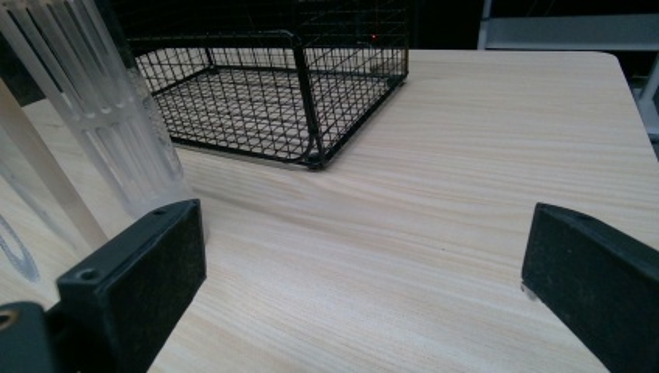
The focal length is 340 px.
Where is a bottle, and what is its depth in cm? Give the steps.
Location: (100, 117)
Endpoints: (64, 118), (131, 74)
Size in the image = √((131 - 64)² + (118 - 74)²) = 80 px
Actual size ≈ 3.3 cm
Depth = focal length × actual size / size in the image = 340 × 3.3 / 80 = 14.0 cm
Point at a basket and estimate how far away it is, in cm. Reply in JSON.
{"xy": [272, 94], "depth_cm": 42.2}
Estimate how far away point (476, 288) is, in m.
0.17
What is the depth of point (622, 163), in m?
0.23
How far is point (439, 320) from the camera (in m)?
0.16
